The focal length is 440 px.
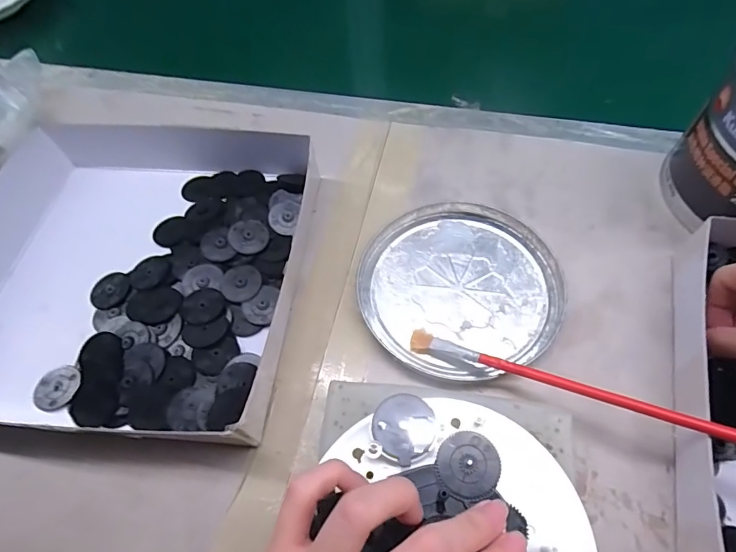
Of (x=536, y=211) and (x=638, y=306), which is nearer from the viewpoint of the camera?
(x=638, y=306)

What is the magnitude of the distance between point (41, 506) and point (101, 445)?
0.038 m

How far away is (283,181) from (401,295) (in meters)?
0.125

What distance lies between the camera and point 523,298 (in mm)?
282

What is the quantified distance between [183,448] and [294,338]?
8.5cm

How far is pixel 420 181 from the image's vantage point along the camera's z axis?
0.339 metres

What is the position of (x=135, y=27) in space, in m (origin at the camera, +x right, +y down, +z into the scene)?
(-0.307, -0.329, 0.616)

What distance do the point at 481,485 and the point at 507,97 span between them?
734 millimetres

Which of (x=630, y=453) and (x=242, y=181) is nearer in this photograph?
(x=630, y=453)

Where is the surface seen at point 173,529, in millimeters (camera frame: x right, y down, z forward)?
(-101, 132, 230)

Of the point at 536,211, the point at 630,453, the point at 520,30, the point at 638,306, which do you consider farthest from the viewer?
the point at 520,30

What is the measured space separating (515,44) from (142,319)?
693mm

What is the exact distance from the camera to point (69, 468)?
0.247 metres

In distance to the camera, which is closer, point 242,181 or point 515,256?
point 515,256

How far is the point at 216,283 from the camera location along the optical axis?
0.291 metres

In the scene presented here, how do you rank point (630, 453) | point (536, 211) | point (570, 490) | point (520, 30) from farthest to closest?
point (520, 30) → point (536, 211) → point (630, 453) → point (570, 490)

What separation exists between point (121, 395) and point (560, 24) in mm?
746

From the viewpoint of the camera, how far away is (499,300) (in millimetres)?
282

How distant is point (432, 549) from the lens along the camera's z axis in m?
0.138

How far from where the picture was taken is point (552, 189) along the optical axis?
12.83 inches

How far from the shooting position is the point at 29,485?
0.244 metres

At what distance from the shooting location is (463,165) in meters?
0.342

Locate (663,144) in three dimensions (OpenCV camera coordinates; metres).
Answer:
(0.236, -0.105, 0.345)
